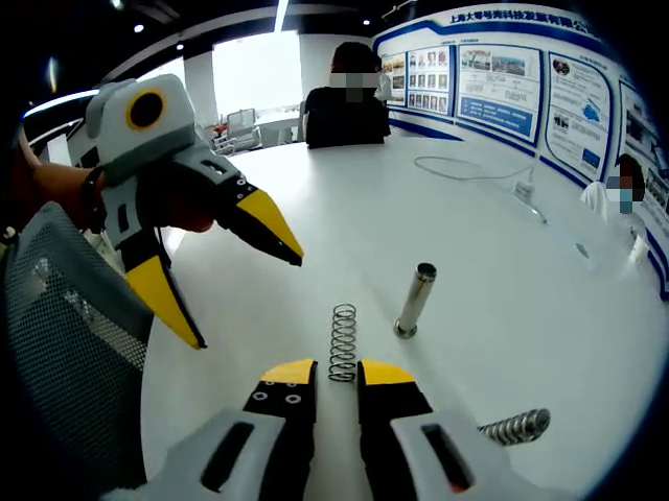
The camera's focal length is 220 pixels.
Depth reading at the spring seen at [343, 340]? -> 13.9 cm
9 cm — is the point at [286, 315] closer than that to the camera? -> no
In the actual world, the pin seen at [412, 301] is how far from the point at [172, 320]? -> 11.8 cm
